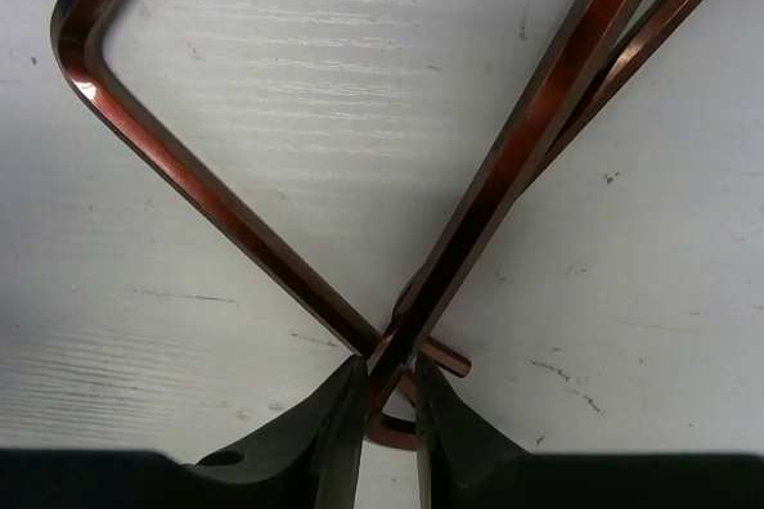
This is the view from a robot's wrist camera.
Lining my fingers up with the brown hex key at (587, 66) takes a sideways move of 42 millimetres right.
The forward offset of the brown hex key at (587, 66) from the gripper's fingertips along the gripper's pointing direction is 21 millimetres.
